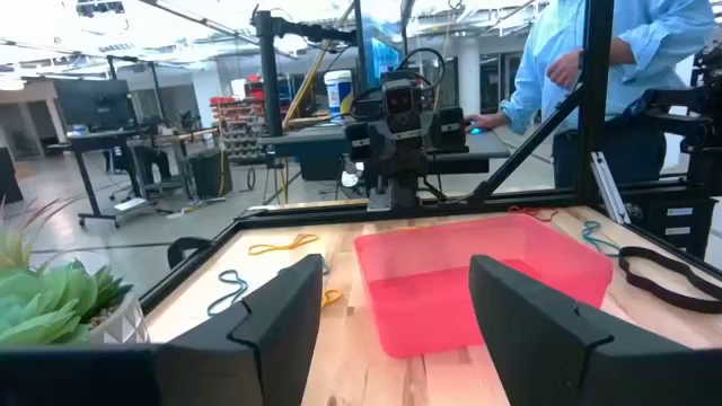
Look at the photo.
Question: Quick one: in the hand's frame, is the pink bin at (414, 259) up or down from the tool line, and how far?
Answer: 0.159 meters down

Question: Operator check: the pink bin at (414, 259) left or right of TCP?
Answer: right

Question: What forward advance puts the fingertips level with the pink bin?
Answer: about 0.302 meters

